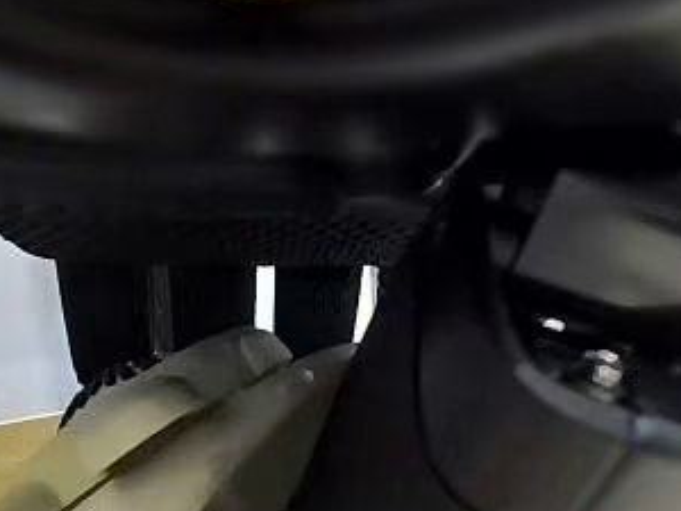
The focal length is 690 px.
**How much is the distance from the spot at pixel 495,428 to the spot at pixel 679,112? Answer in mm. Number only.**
26

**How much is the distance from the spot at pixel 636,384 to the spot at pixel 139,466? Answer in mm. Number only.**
54

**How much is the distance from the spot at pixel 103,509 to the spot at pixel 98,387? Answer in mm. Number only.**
18

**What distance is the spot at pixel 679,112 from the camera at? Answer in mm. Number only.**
54

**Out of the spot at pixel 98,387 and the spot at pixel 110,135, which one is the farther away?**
spot at pixel 98,387

